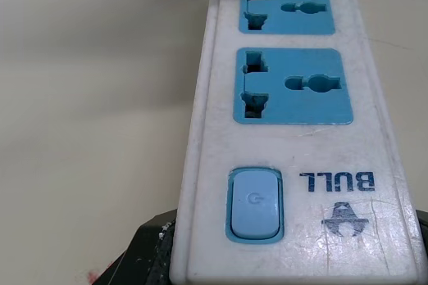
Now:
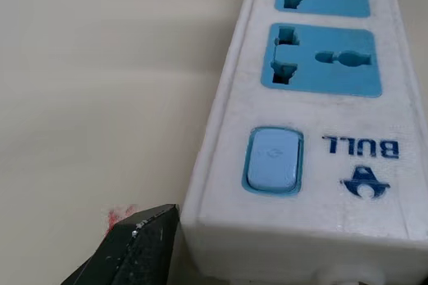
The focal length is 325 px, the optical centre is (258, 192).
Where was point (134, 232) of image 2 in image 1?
on the gripper
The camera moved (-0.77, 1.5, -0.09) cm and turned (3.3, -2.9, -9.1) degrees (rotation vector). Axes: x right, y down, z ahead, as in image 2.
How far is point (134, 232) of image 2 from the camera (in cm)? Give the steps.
Match in image 1: it moves with the camera, so can't triangulate
Depth ≈ 7.1 cm
